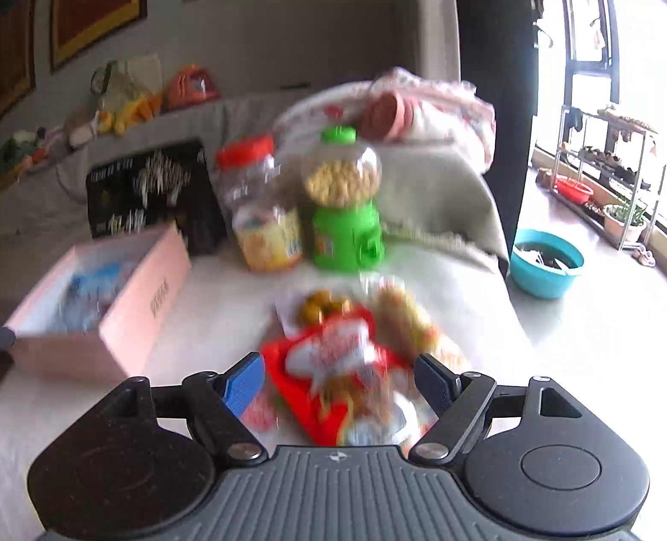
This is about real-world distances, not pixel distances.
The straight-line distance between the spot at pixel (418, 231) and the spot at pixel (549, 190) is 244.9 centimetres.
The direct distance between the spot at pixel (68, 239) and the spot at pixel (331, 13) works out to 117.1 centimetres.
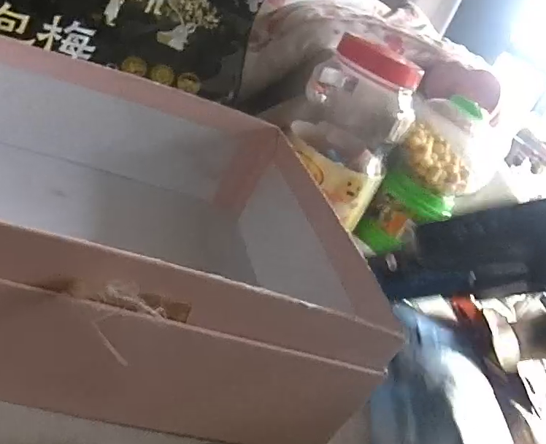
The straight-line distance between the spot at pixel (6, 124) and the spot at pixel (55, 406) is 19.8 centimetres.
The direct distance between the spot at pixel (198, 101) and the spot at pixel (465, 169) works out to 23.3 centimetres.
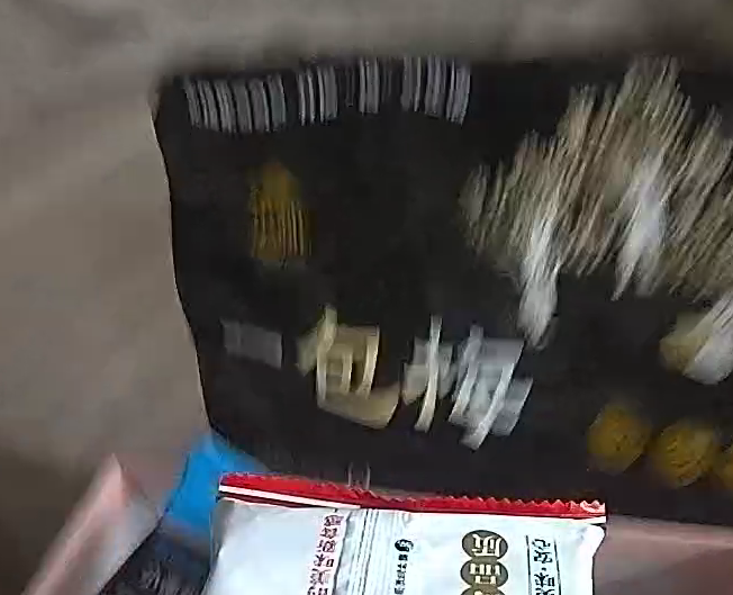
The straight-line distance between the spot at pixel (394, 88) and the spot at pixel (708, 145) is 8.7 centimetres.
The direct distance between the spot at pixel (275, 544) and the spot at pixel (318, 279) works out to 14.0 centimetres.
